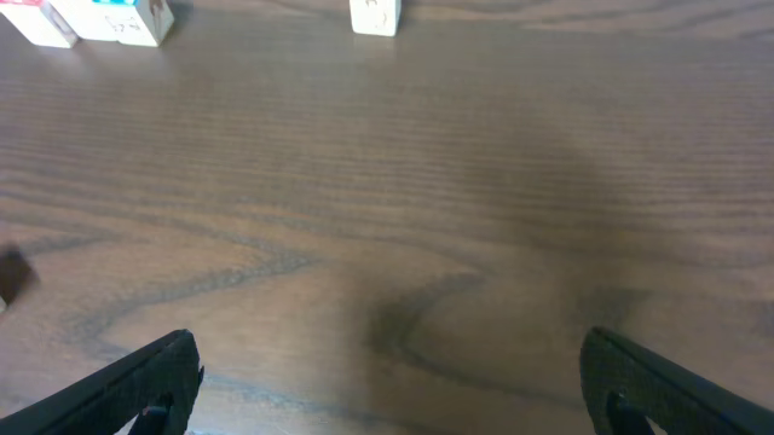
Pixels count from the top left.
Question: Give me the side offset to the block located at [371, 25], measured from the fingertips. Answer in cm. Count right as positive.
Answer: -0.9

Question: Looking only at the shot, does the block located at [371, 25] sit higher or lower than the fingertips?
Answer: higher

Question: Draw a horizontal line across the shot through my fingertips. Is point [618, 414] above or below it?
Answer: below

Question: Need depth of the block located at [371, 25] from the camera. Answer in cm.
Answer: 26.0

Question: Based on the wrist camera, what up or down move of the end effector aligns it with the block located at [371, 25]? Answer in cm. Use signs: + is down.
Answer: -7.8

